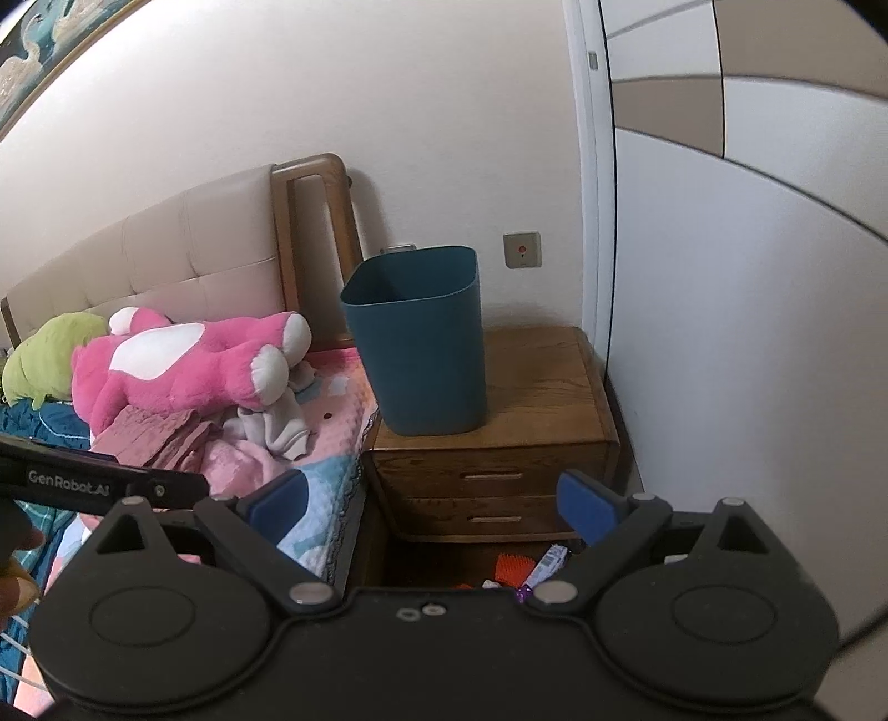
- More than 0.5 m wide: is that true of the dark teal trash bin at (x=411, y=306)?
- No
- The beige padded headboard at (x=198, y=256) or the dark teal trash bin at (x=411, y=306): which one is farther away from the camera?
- The beige padded headboard
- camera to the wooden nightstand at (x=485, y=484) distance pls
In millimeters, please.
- 809 mm
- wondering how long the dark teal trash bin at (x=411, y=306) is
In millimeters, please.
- 344 mm
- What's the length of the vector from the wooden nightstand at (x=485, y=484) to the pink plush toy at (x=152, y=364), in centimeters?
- 75.7 cm
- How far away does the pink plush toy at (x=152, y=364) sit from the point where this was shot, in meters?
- 0.759 m
